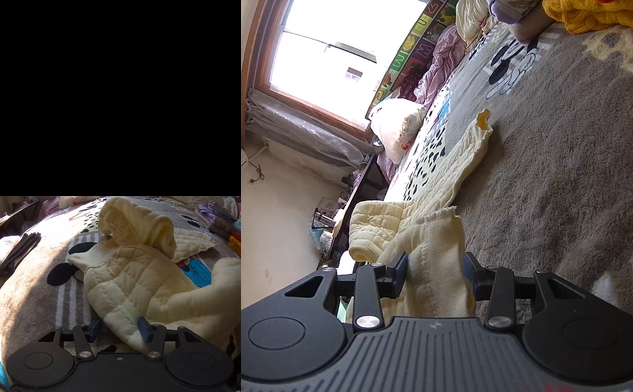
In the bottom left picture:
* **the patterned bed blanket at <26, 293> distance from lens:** 191 mm
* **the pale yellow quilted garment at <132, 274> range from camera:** 162 mm
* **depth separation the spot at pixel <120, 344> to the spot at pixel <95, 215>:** 305 mm
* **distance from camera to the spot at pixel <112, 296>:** 142 mm
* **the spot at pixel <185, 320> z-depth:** 122 mm
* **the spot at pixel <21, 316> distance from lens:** 158 mm
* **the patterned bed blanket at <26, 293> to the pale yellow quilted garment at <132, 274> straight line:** 225 mm
